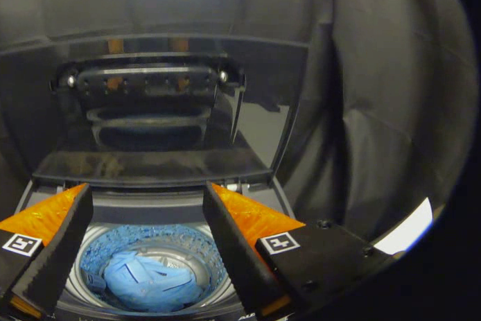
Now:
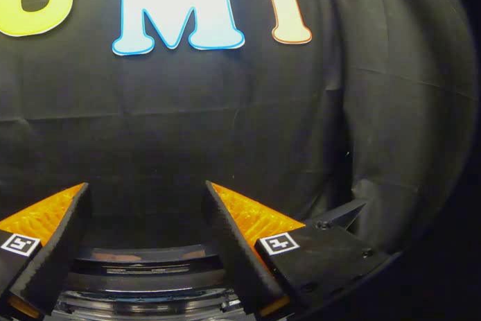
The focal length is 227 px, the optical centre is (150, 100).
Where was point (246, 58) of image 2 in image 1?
out of view
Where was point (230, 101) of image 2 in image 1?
[226, 19]
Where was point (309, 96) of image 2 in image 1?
[299, 23]
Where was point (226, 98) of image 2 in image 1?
[222, 16]
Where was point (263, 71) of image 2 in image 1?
out of view
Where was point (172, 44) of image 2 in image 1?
out of view
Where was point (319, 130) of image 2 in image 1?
[310, 56]
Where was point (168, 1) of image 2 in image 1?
out of view
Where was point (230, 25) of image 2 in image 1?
out of view
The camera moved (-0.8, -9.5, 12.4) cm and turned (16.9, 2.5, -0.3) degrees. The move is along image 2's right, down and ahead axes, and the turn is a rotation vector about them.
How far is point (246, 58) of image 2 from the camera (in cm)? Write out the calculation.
Same point in image 1: out of view, so can't triangulate
Estimated depth ≈ 58.5 cm
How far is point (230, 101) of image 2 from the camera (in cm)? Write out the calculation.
Same point in image 1: (226, 19)
Lens distortion: too large to triangulate
Estimated depth ≈ 60.1 cm
